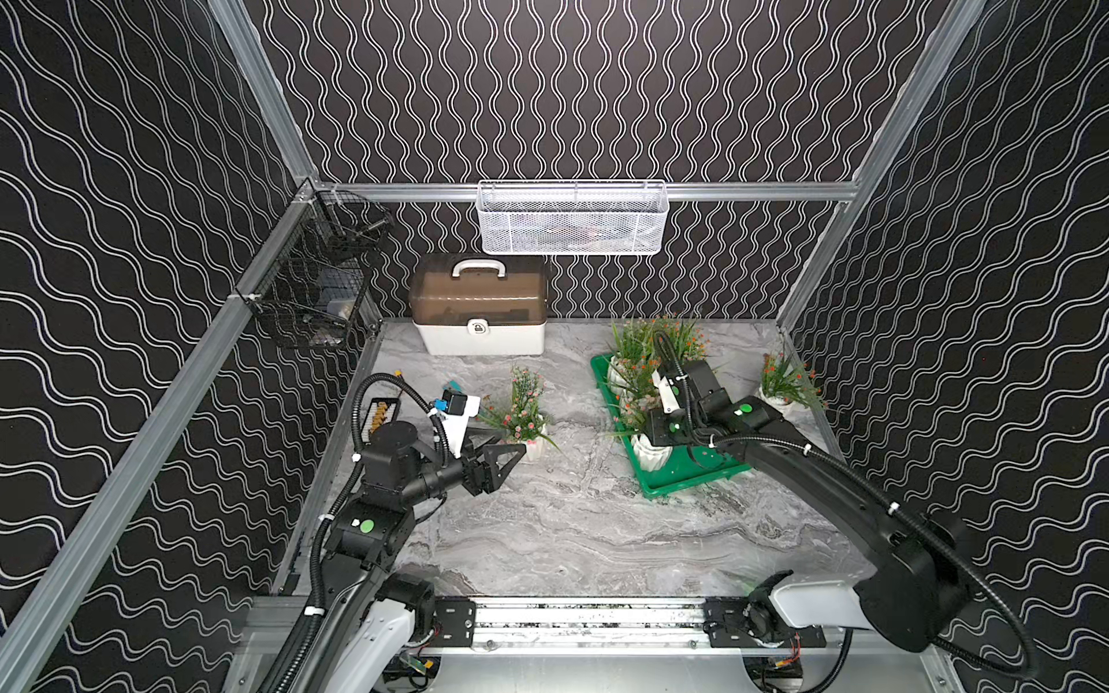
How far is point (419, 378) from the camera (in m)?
1.101
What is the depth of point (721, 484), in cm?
92.4
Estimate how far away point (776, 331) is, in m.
1.213
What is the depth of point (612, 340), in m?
1.022
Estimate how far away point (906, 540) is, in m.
0.418
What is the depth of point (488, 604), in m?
0.787
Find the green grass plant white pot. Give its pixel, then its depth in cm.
(635, 348), 101.2 cm
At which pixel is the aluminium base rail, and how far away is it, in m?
(569, 618), 0.771 m
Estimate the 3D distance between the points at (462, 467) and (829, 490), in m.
0.460
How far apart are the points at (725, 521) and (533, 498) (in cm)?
39.5
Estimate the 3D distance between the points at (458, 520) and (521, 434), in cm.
22.1
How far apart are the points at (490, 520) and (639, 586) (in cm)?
31.3
